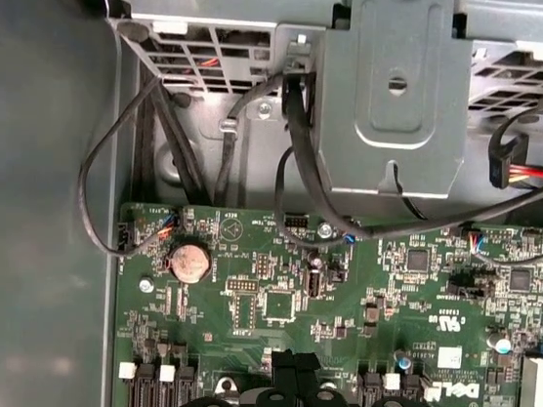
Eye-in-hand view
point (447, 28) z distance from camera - 12.7 centimeters
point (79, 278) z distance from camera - 17.1 centimeters
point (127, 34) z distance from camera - 13.9 centimeters
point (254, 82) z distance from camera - 19.2 centimeters
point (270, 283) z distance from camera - 20.8 centimeters
